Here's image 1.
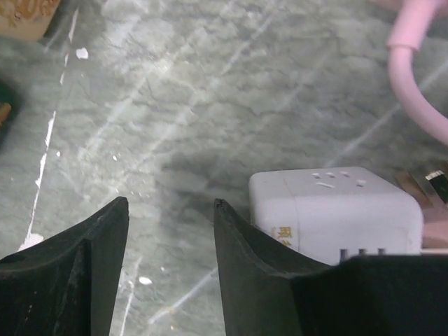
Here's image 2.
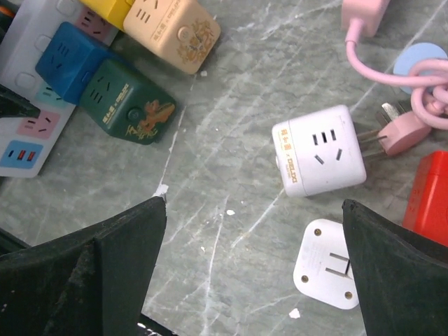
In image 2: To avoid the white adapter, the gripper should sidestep left.
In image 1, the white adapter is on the right.
